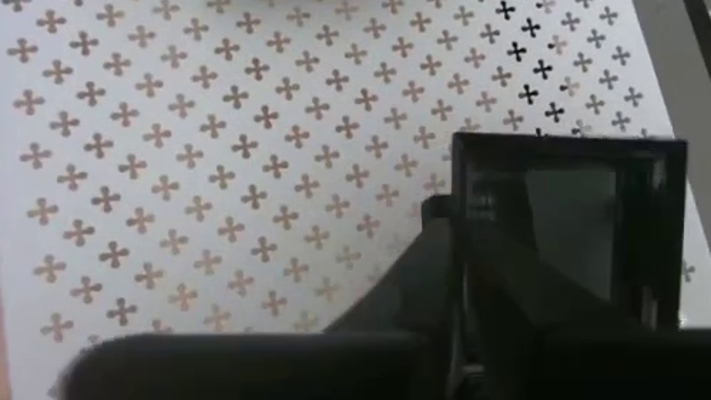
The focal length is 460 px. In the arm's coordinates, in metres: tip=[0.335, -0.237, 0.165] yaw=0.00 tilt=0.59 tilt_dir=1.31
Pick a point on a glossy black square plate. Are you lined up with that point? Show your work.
Glossy black square plate: pixel (572, 234)
Spot straight below the gripper: (429, 242)
Offset right in the image ≈ 0.029 m
Offset up in the image ≈ 0.002 m
Image right, in the arm's axes = (cos(yaw), sin(yaw)) = (cos(0.00), sin(0.00)) = (1.000, 0.000)
Image up, in the arm's axes = (-sin(yaw), cos(yaw)) = (0.000, 1.000)
Move = offset right × image right + offset up × image up = 0.029 × (1.000, 0.000) + 0.002 × (0.000, 1.000) = (0.029, 0.002) m
Goal = tip + move = (0.335, -0.237) + (0.029, 0.002) = (0.364, -0.235) m
Length of the move = √(0.029² + 0.002²) = 0.029 m
Lined up (within 0.02 m)? 0.029 ≥ 0.02, so no
